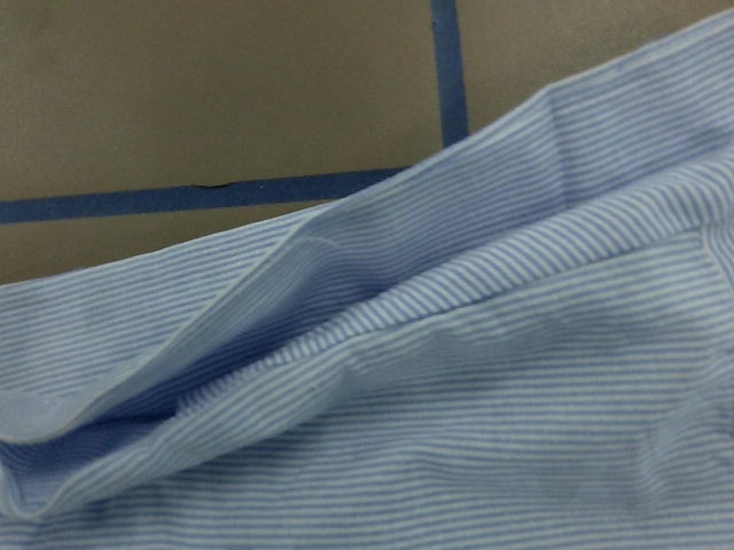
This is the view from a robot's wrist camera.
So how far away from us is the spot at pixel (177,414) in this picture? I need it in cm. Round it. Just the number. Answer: 18
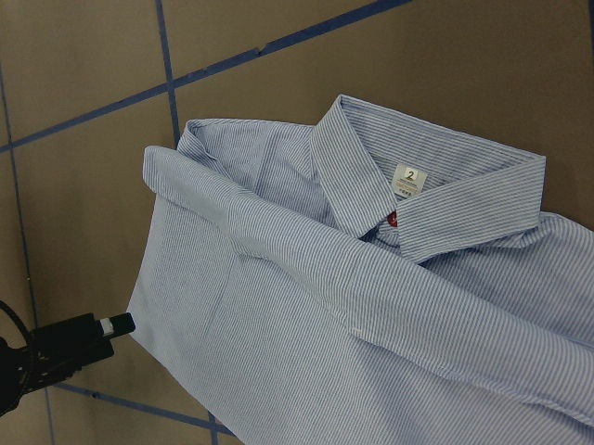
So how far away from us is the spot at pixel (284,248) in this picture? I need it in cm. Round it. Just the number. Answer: 37
